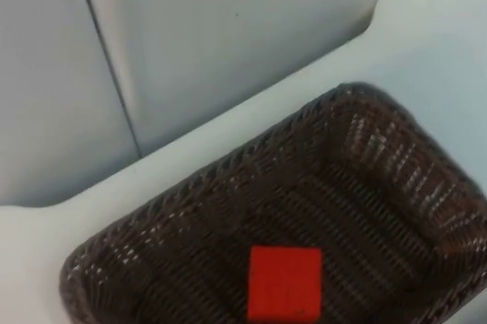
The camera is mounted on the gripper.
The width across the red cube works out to 49 mm.
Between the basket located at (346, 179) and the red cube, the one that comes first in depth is the red cube.
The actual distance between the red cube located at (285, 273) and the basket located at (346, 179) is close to 125 mm.
